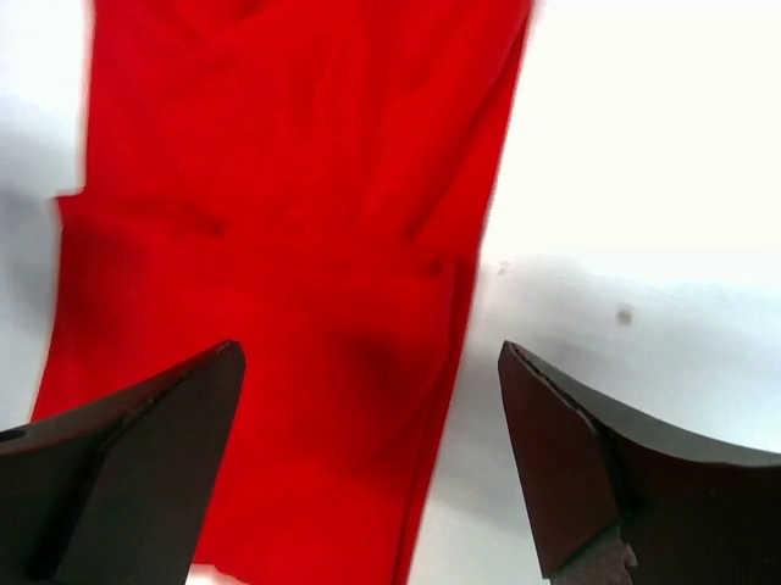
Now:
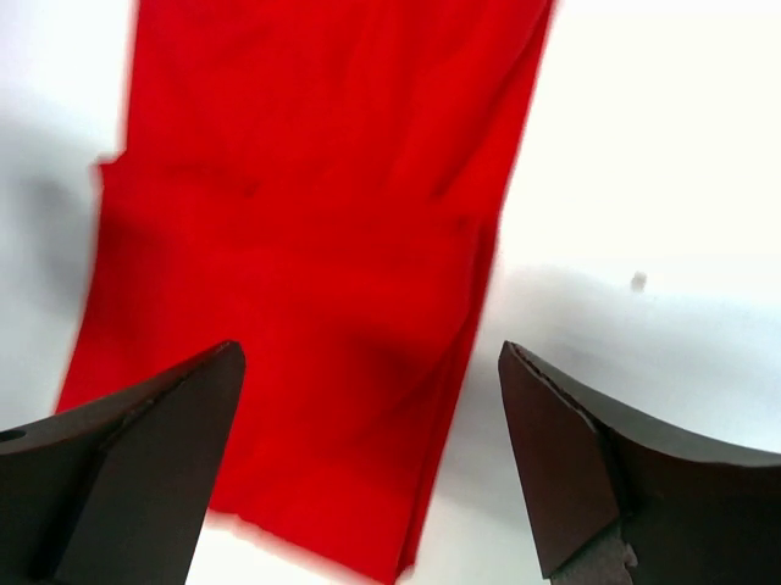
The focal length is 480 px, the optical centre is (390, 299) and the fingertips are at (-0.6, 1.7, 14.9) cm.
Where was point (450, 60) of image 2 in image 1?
[422, 90]
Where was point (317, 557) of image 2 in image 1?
out of view
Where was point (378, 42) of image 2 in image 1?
[346, 72]
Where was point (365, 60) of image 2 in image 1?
[333, 91]
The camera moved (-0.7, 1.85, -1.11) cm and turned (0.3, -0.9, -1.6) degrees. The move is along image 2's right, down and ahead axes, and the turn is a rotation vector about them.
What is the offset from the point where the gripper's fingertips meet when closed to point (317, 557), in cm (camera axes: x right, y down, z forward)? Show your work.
Match in image 1: out of view, so can't triangulate
Depth ≈ 26.3 cm
Right of the camera ≈ -4.1 cm
Down from the camera ≈ 14.3 cm
Offset = (right, down, depth) - fingertips = (-4.1, 14.3, 26.3) - (-0.6, 1.7, 14.9) = (-3.5, 12.6, 11.4) cm
Would the fingertips close on that exact spot? no
